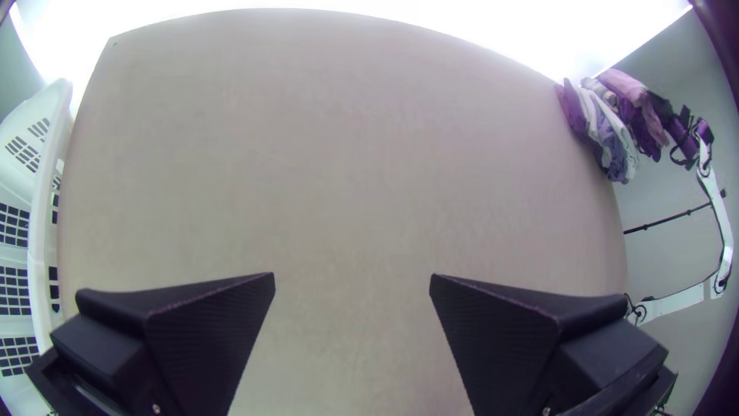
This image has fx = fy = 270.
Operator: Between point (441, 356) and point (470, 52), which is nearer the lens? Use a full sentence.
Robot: Depth-wise, of point (470, 52) and point (441, 356), the nearer is point (441, 356).
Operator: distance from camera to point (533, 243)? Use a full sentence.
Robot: From the lens, point (533, 243) is about 31.3 cm away.
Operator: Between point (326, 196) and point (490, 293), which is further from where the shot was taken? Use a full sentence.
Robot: When point (490, 293) and point (326, 196) are compared by camera distance, the farther is point (326, 196).
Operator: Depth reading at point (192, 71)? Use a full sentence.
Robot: From the viewpoint of this photo, point (192, 71) is 23.0 cm away.
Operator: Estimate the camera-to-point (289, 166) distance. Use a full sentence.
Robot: The distance between the lens and point (289, 166) is 23.8 cm.
